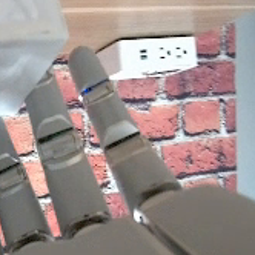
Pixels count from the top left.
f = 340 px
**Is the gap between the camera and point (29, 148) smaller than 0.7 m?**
yes

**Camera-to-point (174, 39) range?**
about 0.602 m

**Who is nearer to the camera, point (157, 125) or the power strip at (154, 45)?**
the power strip at (154, 45)

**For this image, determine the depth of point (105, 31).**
about 0.512 m

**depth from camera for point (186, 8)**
about 0.495 m

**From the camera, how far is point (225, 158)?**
about 0.784 m

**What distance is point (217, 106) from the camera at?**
about 0.775 m

